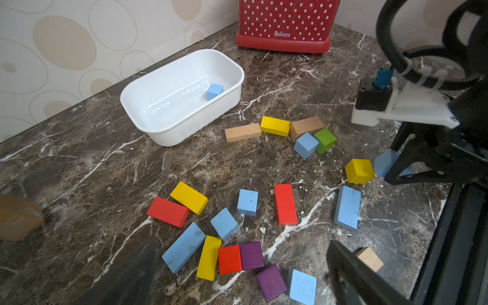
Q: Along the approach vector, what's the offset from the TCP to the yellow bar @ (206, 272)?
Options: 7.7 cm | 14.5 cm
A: 7.7 cm
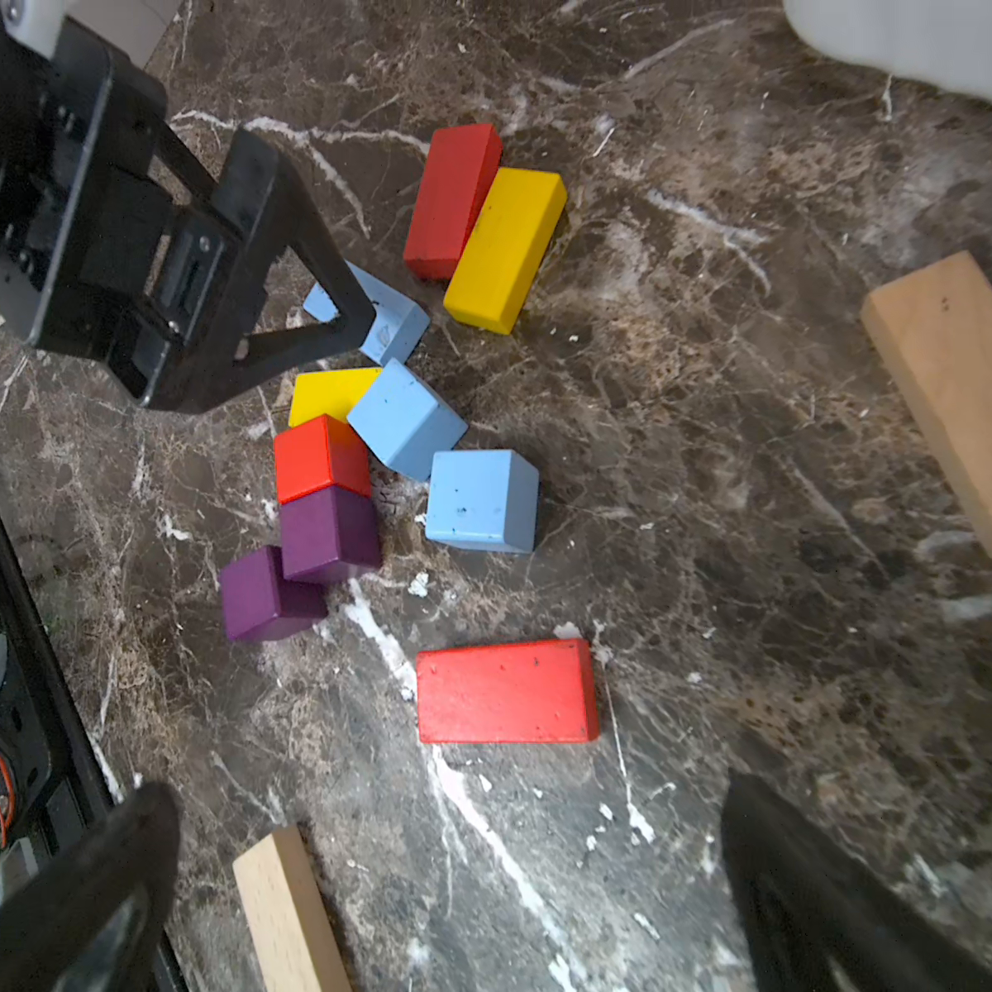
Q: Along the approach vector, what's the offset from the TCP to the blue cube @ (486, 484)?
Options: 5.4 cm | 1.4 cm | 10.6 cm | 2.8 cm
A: 10.6 cm
